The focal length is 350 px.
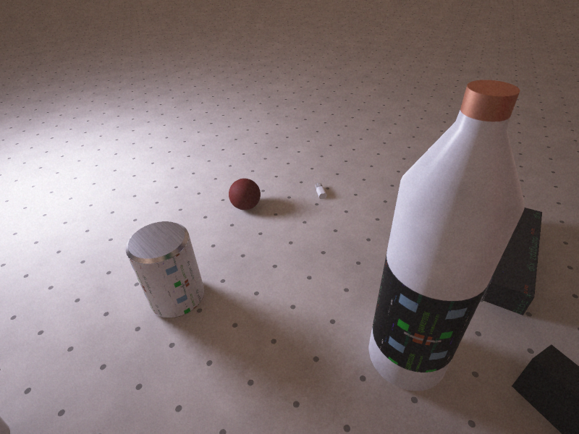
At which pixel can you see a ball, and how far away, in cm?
[244, 194], 60.5 cm

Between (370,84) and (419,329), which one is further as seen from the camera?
(370,84)

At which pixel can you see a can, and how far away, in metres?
(166,268), 0.410 metres

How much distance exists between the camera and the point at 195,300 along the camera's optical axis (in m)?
0.469

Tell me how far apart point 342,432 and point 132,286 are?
0.341 metres

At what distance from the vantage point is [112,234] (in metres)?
0.603

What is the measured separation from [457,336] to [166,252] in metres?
0.314

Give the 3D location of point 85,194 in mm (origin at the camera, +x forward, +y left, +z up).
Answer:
(702, 405, 45)

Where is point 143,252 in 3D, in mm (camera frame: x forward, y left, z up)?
(408, 168, -40)

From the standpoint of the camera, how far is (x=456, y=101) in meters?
1.002

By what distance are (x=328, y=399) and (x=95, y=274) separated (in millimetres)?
383

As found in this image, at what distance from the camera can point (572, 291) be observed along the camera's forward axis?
0.478 metres

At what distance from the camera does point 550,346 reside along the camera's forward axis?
355 millimetres

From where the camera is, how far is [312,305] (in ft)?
1.559

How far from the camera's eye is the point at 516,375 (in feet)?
1.287

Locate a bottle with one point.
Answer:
(446, 239)

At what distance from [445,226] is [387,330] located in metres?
0.151

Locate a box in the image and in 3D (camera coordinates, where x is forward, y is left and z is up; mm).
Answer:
(517,266), at (467, -301, -65)

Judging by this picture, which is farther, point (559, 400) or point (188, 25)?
point (188, 25)

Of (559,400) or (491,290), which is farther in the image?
(491,290)

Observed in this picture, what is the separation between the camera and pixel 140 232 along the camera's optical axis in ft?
1.427
